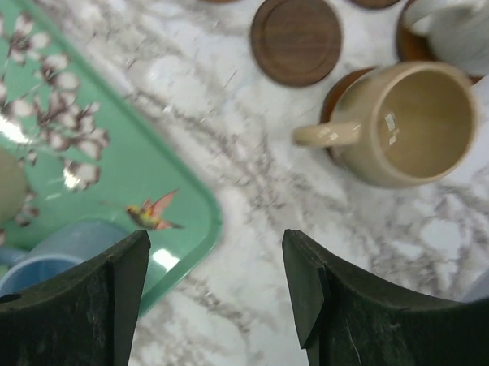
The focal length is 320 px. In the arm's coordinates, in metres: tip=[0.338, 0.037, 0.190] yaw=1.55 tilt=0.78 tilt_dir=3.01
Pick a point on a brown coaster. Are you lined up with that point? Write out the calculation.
Brown coaster: at (295, 32)
Spot straight below the gripper: (202, 197)
Error right in the picture ~ 0.090 m
Error up in the picture ~ 0.156 m
Picture right, in the arm's axes = (cos(yaw), sin(yaw)) = (cos(1.55), sin(1.55)) = (0.021, 1.000)
Picture up, in the arm's axes = (-sin(yaw), cos(yaw)) = (-1.000, 0.021)
Move = error right * picture right + error up * picture up = 0.090 * (0.021, 1.000) + 0.156 * (-1.000, 0.021) = (-0.154, 0.093) m
Goal = tip + move = (0.338, 0.037) + (-0.154, 0.093) = (0.184, 0.130) m
Length of the move = sqrt((-0.154)**2 + 0.093**2) = 0.180 m
Lined up (within 0.02 m)? 0.180 >= 0.02, so no
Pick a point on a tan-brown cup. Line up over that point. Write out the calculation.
Tan-brown cup: at (401, 127)
Spot straight below the gripper: (202, 197)
Error right in the picture ~ 0.189 m
Error up in the picture ~ 0.066 m
Picture right, in the arm's axes = (cos(yaw), sin(yaw)) = (cos(1.55), sin(1.55)) = (0.021, 1.000)
Picture up, in the arm's axes = (-sin(yaw), cos(yaw)) = (-1.000, 0.021)
Move = error right * picture right + error up * picture up = 0.189 * (0.021, 1.000) + 0.066 * (-1.000, 0.021) = (-0.062, 0.190) m
Goal = tip + move = (0.338, 0.037) + (-0.062, 0.190) = (0.276, 0.227) m
Length of the move = sqrt((-0.062)**2 + 0.190**2) = 0.200 m
Lined up before moving (within 0.02 m)? 0.200 >= 0.02, so no
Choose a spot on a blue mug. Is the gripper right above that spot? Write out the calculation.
Blue mug: at (81, 239)
Spot straight below the gripper: (202, 197)
Error right in the picture ~ -0.100 m
Error up in the picture ~ -0.028 m
Picture right, in the arm's axes = (cos(yaw), sin(yaw)) = (cos(1.55), sin(1.55)) = (0.021, 1.000)
Picture up, in the arm's axes = (-sin(yaw), cos(yaw)) = (-1.000, 0.021)
Move = error right * picture right + error up * picture up = -0.100 * (0.021, 1.000) + (-0.028) * (-1.000, 0.021) = (0.026, -0.101) m
Goal = tip + move = (0.338, 0.037) + (0.026, -0.101) = (0.364, -0.064) m
Length of the move = sqrt(0.026**2 + (-0.101)**2) = 0.104 m
Lined up (within 0.02 m)? 0.104 >= 0.02, so no
